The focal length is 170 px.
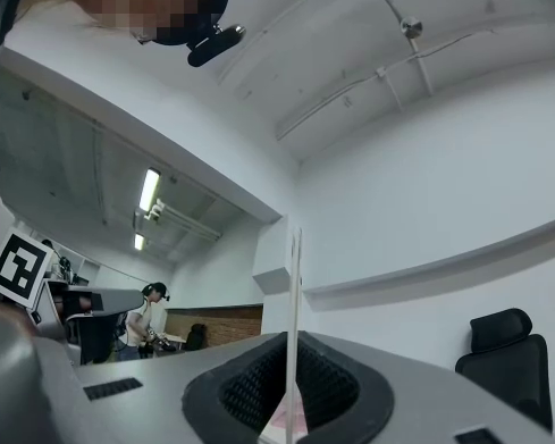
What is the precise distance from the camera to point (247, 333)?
1.658 meters

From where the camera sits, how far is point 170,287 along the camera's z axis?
204.03 inches

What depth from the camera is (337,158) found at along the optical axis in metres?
1.725

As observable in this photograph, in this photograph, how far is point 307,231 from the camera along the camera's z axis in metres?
1.506

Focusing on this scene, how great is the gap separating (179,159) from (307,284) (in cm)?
132.2

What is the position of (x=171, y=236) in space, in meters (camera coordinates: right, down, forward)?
(-2.895, 0.334, 4.340)

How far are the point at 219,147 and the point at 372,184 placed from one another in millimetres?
1247

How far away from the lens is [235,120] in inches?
63.93

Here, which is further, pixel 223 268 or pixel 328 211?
pixel 223 268

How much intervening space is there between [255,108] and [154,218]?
2727 millimetres

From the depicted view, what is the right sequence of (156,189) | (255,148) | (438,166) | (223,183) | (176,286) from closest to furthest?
(438,166), (223,183), (255,148), (156,189), (176,286)

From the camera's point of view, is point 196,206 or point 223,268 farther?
point 196,206

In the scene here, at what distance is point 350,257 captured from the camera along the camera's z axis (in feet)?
3.481

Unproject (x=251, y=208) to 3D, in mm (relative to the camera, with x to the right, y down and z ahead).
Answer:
(-236, -125, 1554)

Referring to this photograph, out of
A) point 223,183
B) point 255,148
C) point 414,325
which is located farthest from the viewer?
point 255,148

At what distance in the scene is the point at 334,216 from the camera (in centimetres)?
135.5

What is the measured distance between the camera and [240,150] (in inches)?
59.44

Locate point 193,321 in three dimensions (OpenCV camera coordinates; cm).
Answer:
(-173.4, 193.8, 291.2)

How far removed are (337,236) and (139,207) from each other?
11.789ft

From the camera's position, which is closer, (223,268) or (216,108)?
(216,108)

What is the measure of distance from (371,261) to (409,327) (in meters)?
0.454

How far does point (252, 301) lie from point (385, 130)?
2.180 metres

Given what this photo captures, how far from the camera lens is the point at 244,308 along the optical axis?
1912 millimetres
